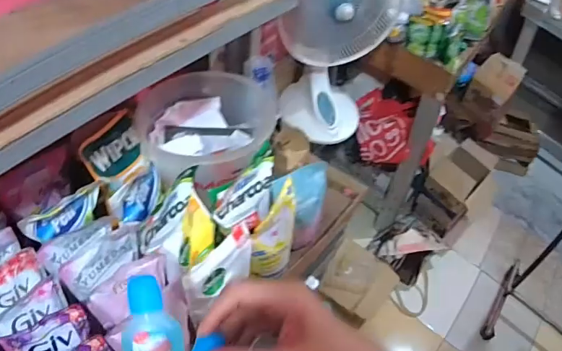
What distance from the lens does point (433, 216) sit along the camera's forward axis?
1867 mm

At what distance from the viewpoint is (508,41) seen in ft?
7.242

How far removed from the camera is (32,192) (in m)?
0.681

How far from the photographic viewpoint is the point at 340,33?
1.181m

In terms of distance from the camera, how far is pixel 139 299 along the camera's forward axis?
0.344 m

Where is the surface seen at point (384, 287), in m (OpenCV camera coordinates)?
(0.413, 0.417, 1.634)

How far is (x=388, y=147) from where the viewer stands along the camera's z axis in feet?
4.955

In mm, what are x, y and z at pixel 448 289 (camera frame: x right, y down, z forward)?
(712, 453, 1695)

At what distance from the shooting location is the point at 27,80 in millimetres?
375

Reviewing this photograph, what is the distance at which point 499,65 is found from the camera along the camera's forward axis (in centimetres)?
204.9

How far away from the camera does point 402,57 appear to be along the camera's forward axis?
4.317ft

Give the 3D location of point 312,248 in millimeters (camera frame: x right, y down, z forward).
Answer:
(66, 143, 877)
